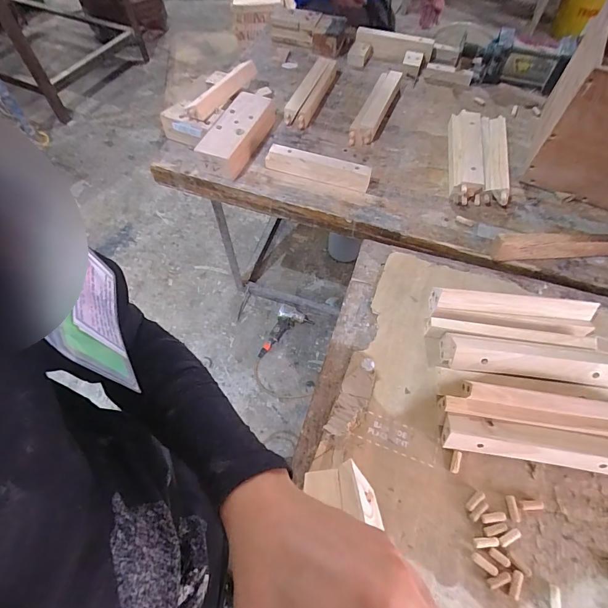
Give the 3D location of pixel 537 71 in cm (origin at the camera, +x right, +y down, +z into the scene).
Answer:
(58.8, -58.6, 91.9)

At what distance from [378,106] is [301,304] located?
83.1 centimetres

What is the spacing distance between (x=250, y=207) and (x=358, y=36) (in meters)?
0.618

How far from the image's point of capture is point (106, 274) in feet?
0.836

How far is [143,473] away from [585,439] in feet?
1.793

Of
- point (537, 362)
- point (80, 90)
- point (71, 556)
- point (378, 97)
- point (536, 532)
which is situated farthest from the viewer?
point (80, 90)

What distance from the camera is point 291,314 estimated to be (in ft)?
4.802

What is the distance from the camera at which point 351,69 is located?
0.982 m

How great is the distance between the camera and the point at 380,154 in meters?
0.827

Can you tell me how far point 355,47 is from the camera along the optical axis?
0.982 meters

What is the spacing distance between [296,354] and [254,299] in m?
0.297

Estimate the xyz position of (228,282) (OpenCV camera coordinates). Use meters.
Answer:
(-0.331, -0.096, 1.597)

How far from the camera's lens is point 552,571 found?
44.8 cm

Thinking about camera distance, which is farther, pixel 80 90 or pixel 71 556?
pixel 80 90

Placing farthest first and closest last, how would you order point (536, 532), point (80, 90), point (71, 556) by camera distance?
point (80, 90) > point (536, 532) > point (71, 556)

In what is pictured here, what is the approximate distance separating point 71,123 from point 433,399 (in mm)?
2492

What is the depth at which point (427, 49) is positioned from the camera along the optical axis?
1001 millimetres

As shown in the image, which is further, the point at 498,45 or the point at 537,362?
the point at 498,45

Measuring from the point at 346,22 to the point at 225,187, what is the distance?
65.5 centimetres

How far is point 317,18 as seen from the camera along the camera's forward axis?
96.2 centimetres

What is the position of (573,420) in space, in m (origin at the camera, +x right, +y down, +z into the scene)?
(0.367, 0.159, 0.498)

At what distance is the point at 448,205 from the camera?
2.512 feet

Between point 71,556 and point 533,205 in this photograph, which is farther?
point 533,205
